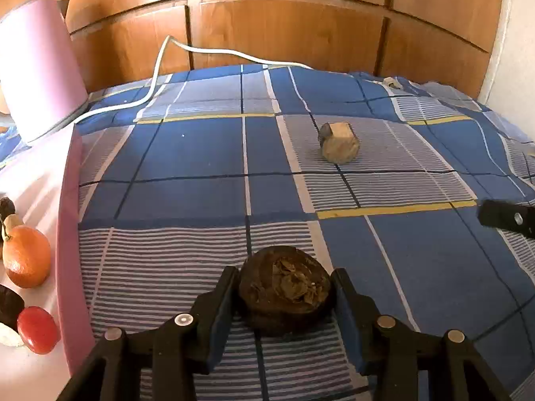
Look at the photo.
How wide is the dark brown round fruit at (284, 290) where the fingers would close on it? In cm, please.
3.9 cm
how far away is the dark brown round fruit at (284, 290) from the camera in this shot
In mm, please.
95 mm
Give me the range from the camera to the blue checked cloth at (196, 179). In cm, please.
17.4 cm
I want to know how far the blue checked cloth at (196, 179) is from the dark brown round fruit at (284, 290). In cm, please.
11.6 cm
